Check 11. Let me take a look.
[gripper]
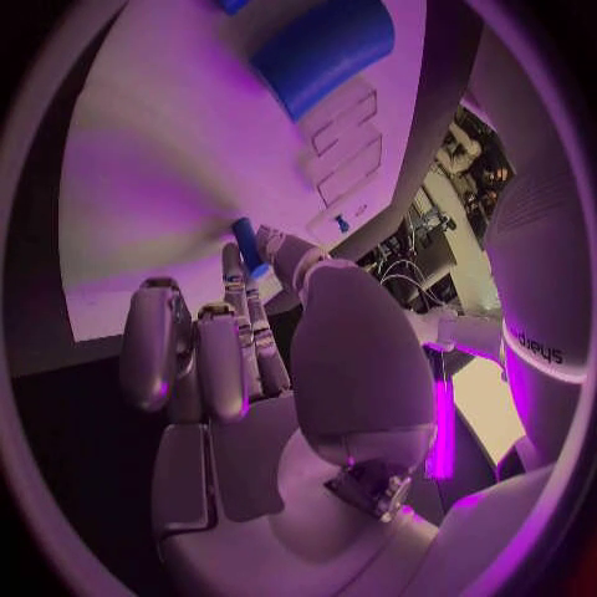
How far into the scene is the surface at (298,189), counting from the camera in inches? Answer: The surface at (298,189) lies at roughly 6 inches from the camera.
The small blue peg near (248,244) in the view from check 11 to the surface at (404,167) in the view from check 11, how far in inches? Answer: A straight line from the small blue peg near (248,244) in the view from check 11 to the surface at (404,167) in the view from check 11 would be 10 inches long.
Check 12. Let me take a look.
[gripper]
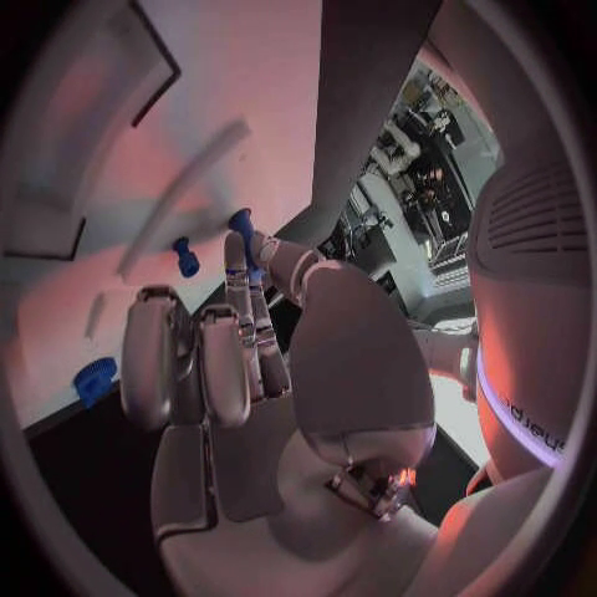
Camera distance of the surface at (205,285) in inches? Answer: The camera is separated from the surface at (205,285) by 8 inches.
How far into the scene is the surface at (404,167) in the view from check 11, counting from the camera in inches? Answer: The distance from the camera to the surface at (404,167) in the view from check 11 comes out to 8 inches.
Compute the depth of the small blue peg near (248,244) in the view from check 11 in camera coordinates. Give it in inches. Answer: The distance from the camera to the small blue peg near (248,244) in the view from check 11 is 5 inches.
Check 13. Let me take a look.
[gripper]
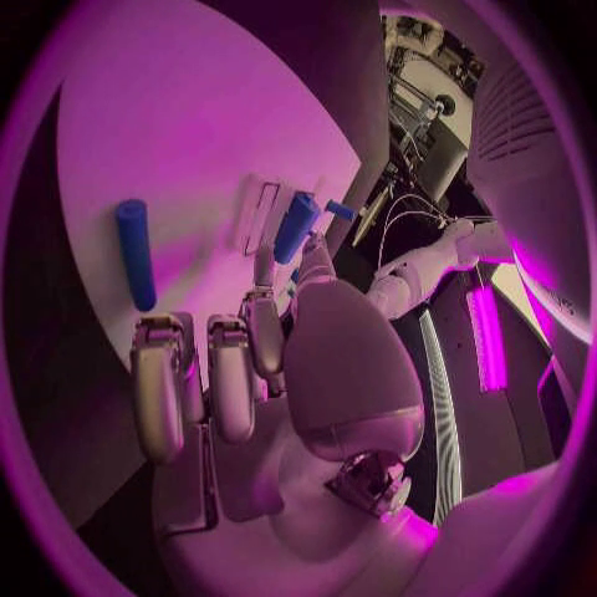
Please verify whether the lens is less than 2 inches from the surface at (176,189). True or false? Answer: False.
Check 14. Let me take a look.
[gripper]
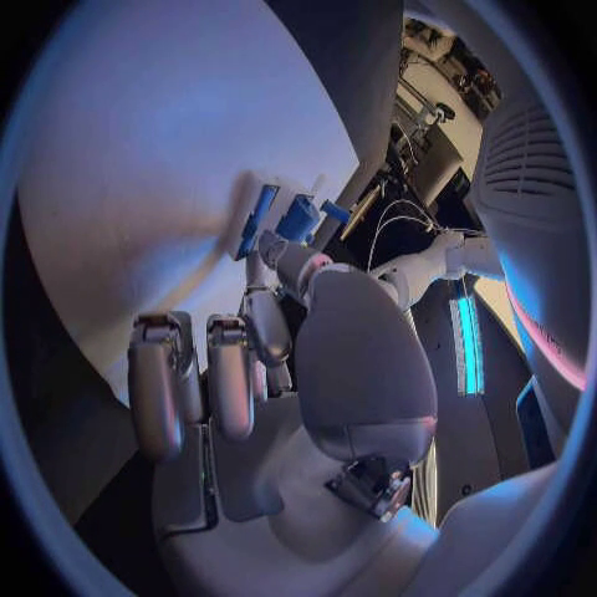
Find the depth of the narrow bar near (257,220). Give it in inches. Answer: From the viewpoint of this photo, the narrow bar near (257,220) is 4 inches away.
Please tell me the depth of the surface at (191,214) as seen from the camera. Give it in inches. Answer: The distance between the lens and the surface at (191,214) is 3 inches.
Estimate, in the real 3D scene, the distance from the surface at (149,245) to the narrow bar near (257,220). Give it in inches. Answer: The direct distance between the surface at (149,245) and the narrow bar near (257,220) works out to 3 inches.
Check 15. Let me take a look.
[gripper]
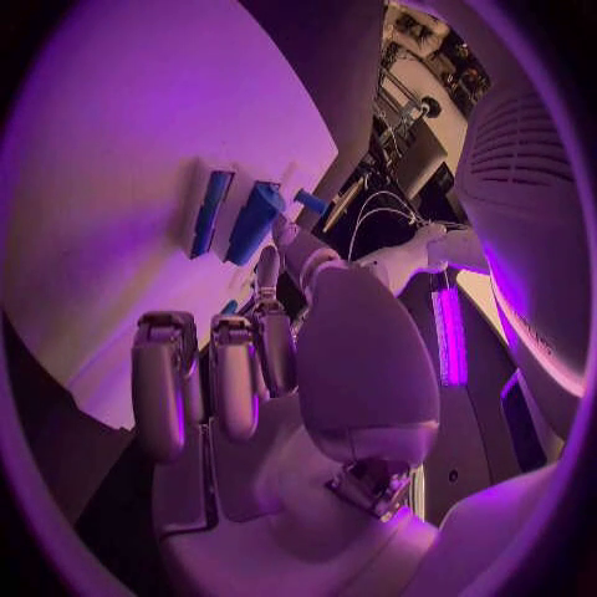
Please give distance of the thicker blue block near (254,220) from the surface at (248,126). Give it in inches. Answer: The distance from the thicker blue block near (254,220) to the surface at (248,126) is 2 inches.
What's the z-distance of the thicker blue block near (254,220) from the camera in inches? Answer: The camera sees the thicker blue block near (254,220) at a depth of 5 inches.
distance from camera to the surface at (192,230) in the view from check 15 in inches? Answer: In camera coordinates, the surface at (192,230) in the view from check 15 has a depth of 4 inches.
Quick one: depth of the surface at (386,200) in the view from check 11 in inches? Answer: The depth at the surface at (386,200) in the view from check 11 is 11 inches.
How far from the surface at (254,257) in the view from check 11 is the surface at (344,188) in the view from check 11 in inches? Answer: From the surface at (344,188) in the view from check 11 to the surface at (254,257) in the view from check 11 it is 4 inches.
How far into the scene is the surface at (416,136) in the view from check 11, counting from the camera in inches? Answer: In camera coordinates, the surface at (416,136) in the view from check 11 has a depth of 6 inches.
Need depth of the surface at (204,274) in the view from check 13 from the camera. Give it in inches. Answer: The camera sees the surface at (204,274) in the view from check 13 at a depth of 5 inches.
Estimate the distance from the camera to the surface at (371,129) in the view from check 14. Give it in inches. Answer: Measured from the camera, the surface at (371,129) in the view from check 14 is 8 inches away.
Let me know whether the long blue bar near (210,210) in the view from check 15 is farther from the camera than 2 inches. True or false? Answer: True.
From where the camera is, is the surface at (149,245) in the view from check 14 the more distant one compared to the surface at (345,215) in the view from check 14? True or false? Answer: False.
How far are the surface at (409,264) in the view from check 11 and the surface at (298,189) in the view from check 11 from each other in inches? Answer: The surface at (298,189) in the view from check 11 lies at a distance from the surface at (409,264) in the view from check 11 of about 31 inches.
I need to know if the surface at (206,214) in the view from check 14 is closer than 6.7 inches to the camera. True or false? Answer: True.
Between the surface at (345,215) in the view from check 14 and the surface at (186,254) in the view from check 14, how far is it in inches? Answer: distance from the surface at (186,254) in the view from check 14 to the surface at (345,215) in the view from check 14 is roughly 8 inches
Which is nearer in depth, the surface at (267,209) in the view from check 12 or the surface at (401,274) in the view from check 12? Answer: Checking the surface at (267,209) in the view from check 12 against the surface at (401,274) in the view from check 12, the one with less depth is the surface at (267,209) in the view from check 12.
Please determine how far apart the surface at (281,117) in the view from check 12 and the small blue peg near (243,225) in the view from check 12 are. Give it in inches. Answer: Straight-line distance, the surface at (281,117) in the view from check 12 to the small blue peg near (243,225) in the view from check 12: 3 inches.
